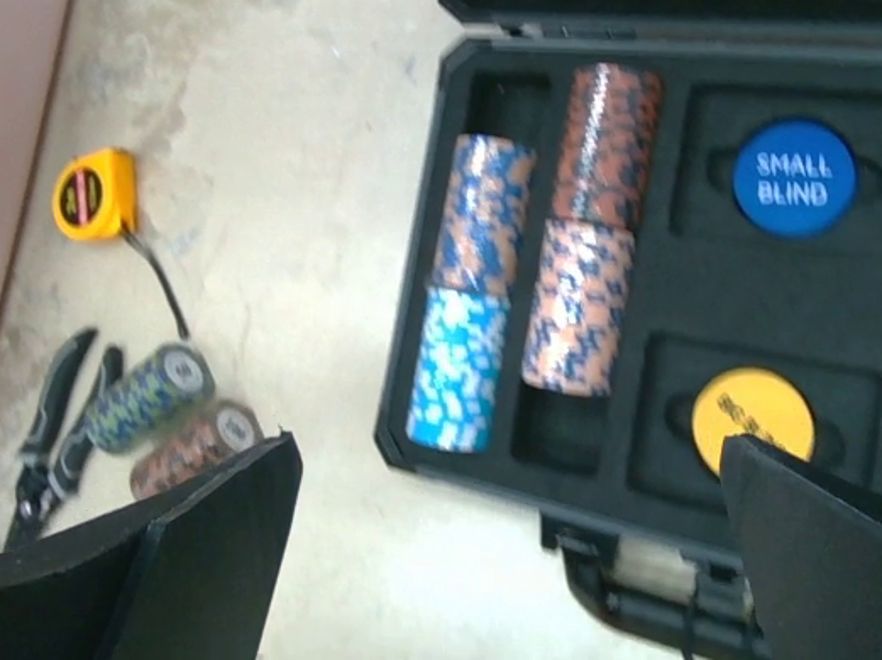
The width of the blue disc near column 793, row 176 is 0.052 metres.
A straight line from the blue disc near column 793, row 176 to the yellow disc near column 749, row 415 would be 0.102 metres long.
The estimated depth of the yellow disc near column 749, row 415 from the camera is 0.305 metres.
